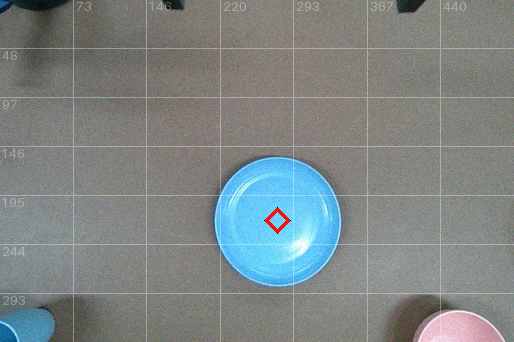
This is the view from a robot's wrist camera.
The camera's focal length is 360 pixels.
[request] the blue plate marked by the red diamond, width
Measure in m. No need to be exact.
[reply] From the image, the width of the blue plate marked by the red diamond is estimated at 0.20 m.
